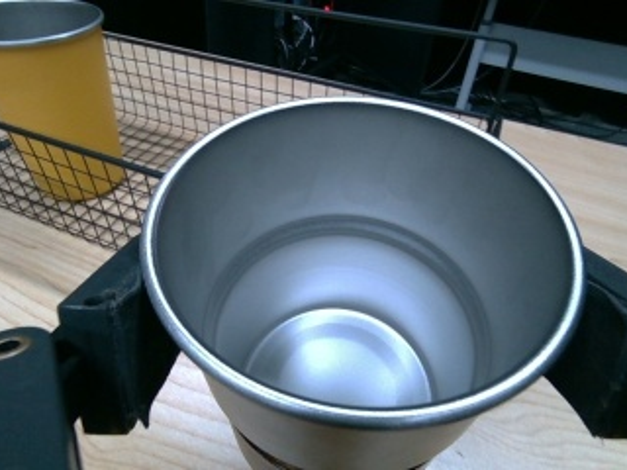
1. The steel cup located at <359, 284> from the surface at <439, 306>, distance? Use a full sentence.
In the real scene, the steel cup located at <359, 284> and the surface at <439, 306> are separated by 25 millimetres, point to point.
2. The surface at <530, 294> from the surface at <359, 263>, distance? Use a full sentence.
In the real scene, the surface at <530, 294> and the surface at <359, 263> are separated by 48 millimetres, point to point.
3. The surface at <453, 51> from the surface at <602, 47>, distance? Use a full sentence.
In the real scene, the surface at <453, 51> and the surface at <602, 47> are separated by 587 millimetres, point to point.
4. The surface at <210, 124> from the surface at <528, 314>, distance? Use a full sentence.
In the real scene, the surface at <210, 124> and the surface at <528, 314> are separated by 357 millimetres, point to point.
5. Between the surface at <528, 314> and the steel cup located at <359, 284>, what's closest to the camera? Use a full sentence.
In the depth comparison of the surface at <528, 314> and the steel cup located at <359, 284>, the closer one is the surface at <528, 314>.
